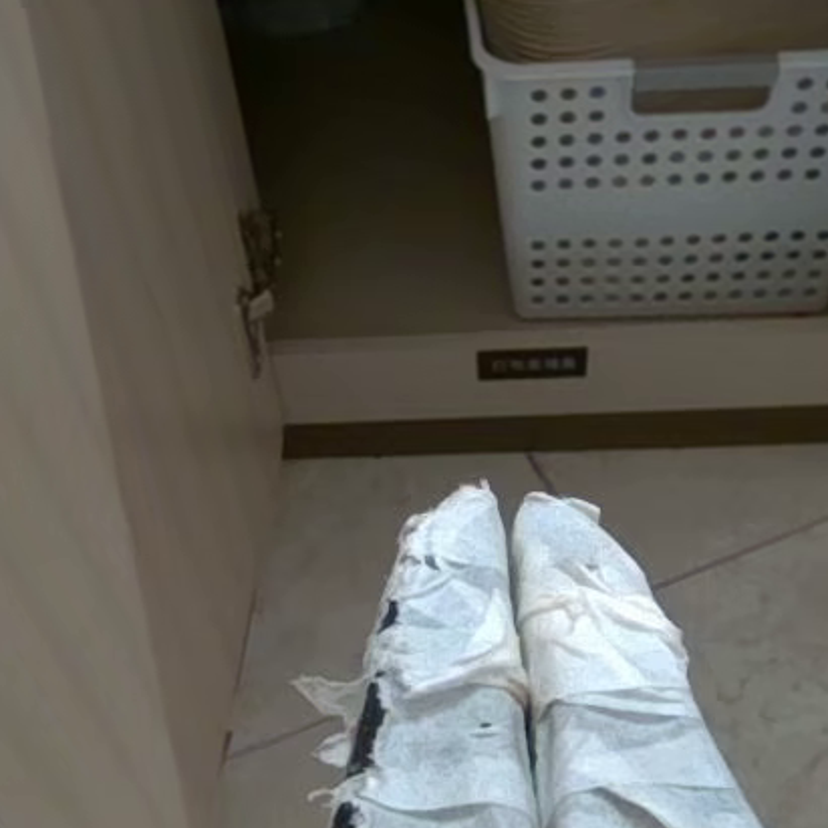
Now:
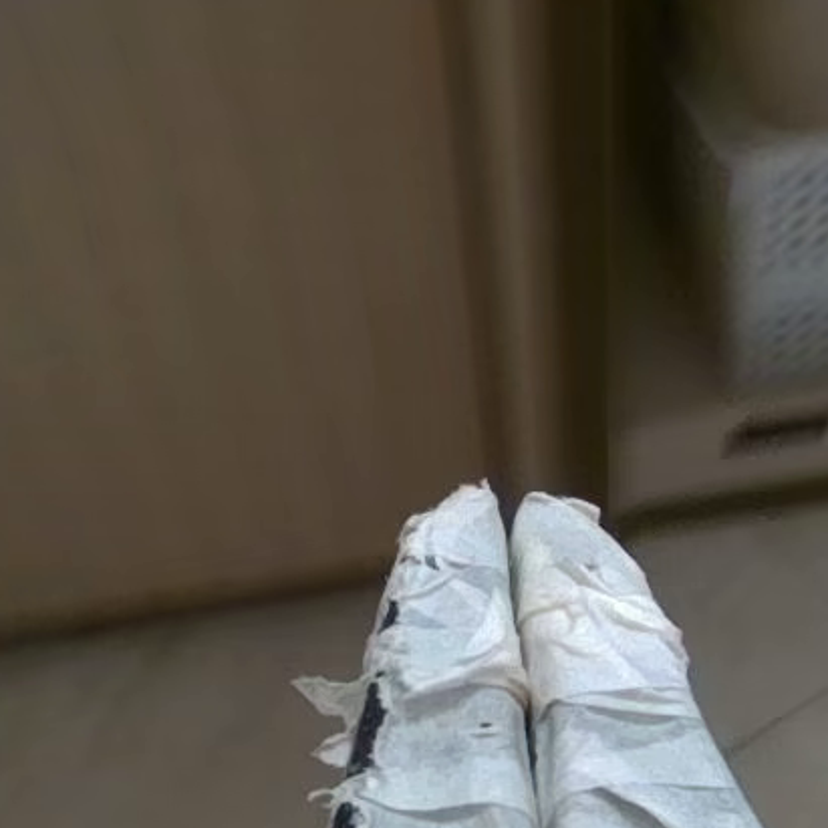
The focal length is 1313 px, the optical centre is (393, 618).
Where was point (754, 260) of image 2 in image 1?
[519, 180]
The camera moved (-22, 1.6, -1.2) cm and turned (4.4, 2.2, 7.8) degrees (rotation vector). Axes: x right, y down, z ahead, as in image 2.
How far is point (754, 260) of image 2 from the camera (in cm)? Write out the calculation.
Match in image 1: (519, 180)
Lens distortion: small
Corrected for the turn = (519, 180) rotated by (-4.4, -2.2, -7.8) degrees = (414, 281)
Parallax in x = 414 - 754 = -340 px
Pixels from centre = 414 - 393 = 21 px
Depth = (focal length × move right - pixels from centre × move ahead) / parallax = (1313 × (-22) - 21 × (-1.2)) / (-340) = (-28886 - (-25.2)) / (-340) = -28860.8 / (-340) = 84.9 cm
